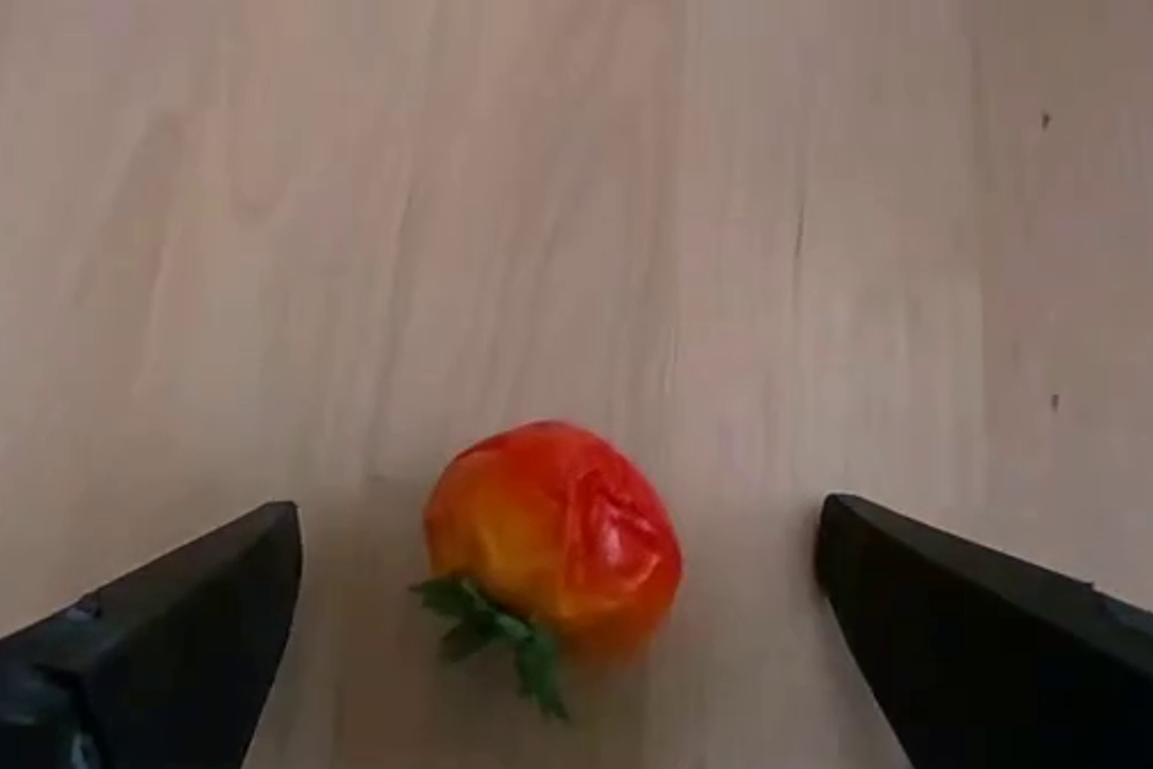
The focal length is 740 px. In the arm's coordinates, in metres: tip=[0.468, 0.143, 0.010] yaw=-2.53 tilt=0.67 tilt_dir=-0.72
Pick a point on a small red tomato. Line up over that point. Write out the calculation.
Small red tomato: at (550, 531)
Going straight down, the gripper lands at: (562, 536)
Error right in the picture ≈ 0.000 m
Error up in the picture ≈ -0.001 m
Picture right, in the arm's axes = (cos(yaw), sin(yaw)) = (cos(-2.53), sin(-2.53)) = (-0.819, -0.574)
Picture up, in the arm's axes = (-sin(yaw), cos(yaw)) = (0.574, -0.819)
Move = error right × picture right + error up × picture up = 0.000 × (-0.819, -0.574) + (-0.001) × (0.574, -0.819) = (-0.001, 0.001) m
Target = tip + move = (0.468, 0.143) + (-0.001, 0.001) = (0.467, 0.144) m
Distance to move = √((-0.001)² + 0.001²) = 0.001 m
Lined up before the move (within 0.02 m)? 0.001 < 0.02, so yes
